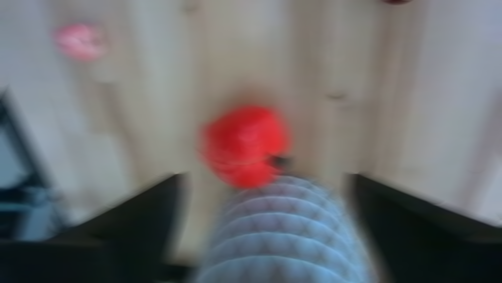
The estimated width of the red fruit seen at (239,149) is 5.6cm.
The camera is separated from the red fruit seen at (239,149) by 16.2cm.
